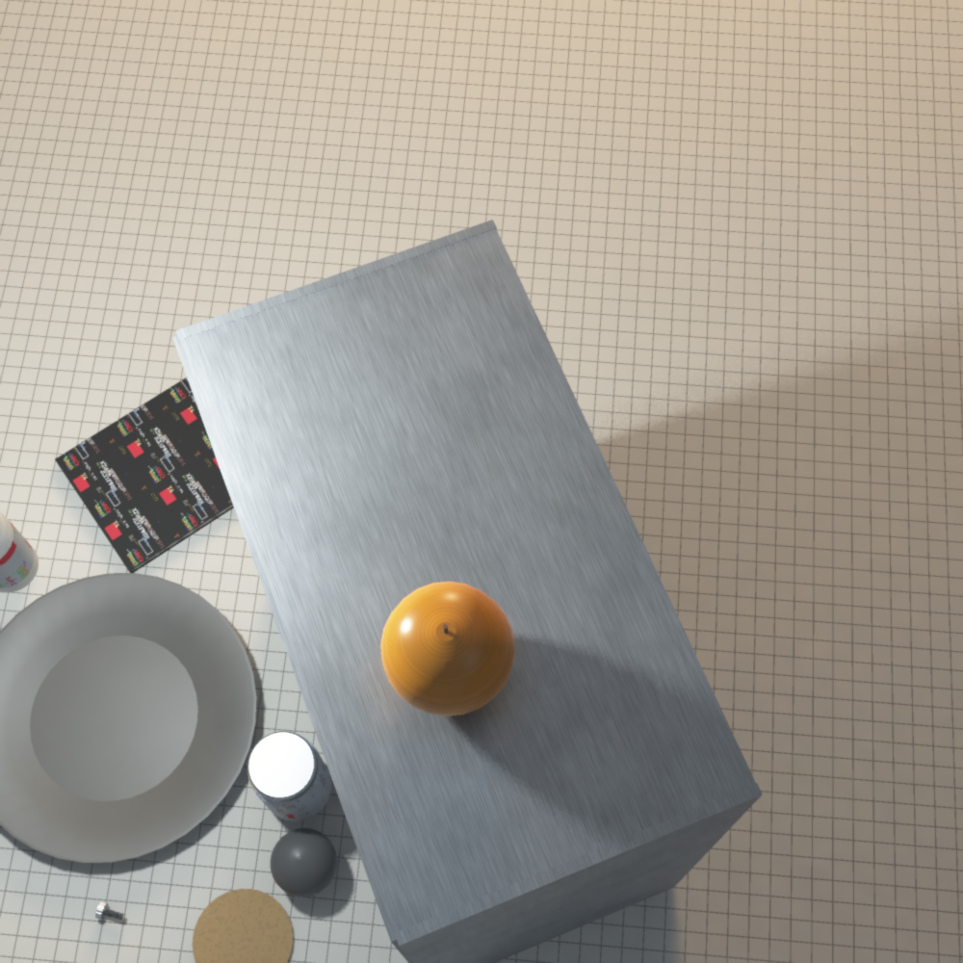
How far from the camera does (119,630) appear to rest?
4.438 feet

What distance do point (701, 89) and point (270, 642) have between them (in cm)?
74.6

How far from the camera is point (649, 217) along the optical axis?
1.516m

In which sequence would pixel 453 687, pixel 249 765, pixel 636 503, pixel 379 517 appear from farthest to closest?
pixel 636 503, pixel 249 765, pixel 379 517, pixel 453 687

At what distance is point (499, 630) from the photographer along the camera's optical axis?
0.820 m

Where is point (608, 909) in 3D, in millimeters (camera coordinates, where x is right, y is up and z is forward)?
(103, -348, 1197)

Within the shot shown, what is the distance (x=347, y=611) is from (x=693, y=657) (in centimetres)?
20.9

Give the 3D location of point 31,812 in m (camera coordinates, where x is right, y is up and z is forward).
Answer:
(-0.393, -0.289, 1.284)

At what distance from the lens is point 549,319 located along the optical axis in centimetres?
147.4

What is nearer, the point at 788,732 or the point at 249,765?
the point at 249,765

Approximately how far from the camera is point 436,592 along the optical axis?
2.702 ft

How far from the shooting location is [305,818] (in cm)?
128.1

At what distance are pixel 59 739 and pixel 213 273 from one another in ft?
1.606

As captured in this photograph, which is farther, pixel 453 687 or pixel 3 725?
pixel 3 725

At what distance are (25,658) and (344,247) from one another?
20.21 inches

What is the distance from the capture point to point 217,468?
1407 millimetres

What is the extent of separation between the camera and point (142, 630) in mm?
1352
